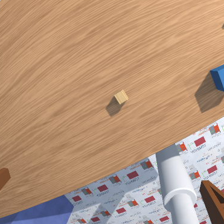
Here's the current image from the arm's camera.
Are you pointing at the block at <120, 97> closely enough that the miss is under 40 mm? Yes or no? yes
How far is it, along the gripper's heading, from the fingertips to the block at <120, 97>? around 291 mm
